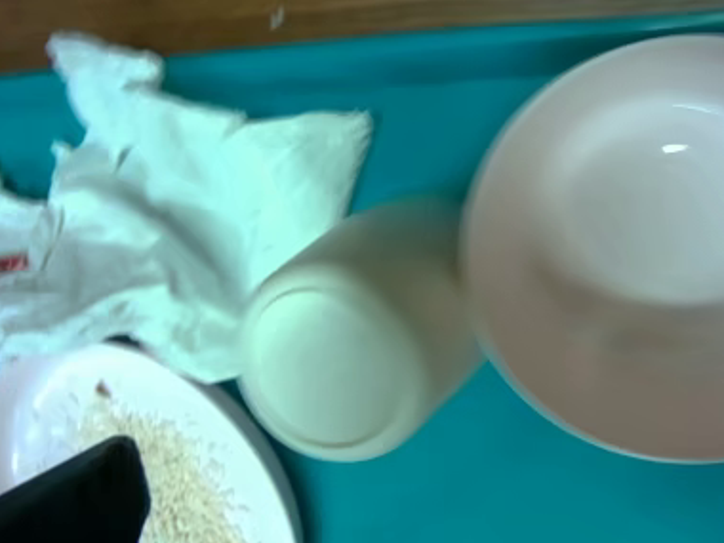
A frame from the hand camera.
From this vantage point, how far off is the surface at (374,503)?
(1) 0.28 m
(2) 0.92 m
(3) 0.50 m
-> (1)
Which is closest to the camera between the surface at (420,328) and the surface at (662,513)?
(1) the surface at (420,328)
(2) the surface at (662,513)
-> (1)
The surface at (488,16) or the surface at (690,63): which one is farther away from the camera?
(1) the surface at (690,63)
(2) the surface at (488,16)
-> (2)
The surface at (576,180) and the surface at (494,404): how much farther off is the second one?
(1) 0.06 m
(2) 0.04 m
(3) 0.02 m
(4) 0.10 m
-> (2)
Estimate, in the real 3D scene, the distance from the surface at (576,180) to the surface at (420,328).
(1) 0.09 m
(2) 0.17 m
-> (1)
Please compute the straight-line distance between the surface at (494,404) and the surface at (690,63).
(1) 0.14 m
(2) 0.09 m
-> (1)
